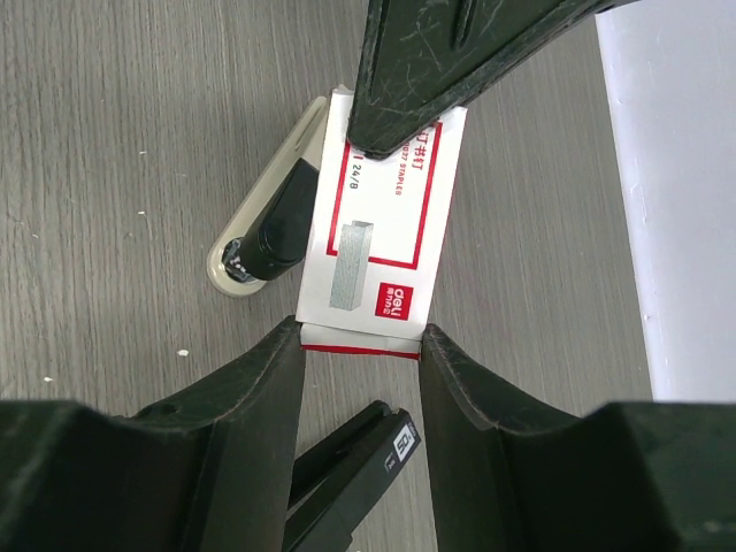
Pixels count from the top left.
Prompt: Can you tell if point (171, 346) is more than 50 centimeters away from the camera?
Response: No

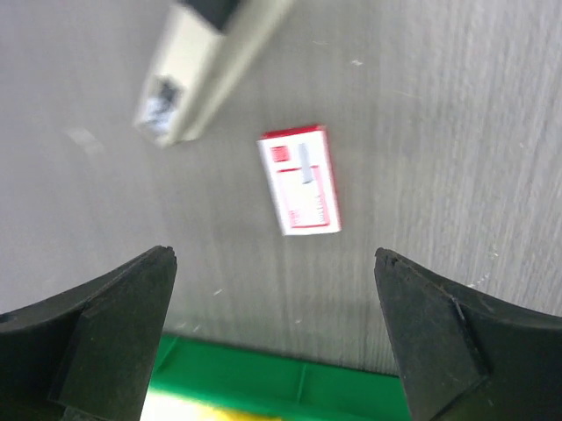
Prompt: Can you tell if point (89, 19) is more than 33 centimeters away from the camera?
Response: No

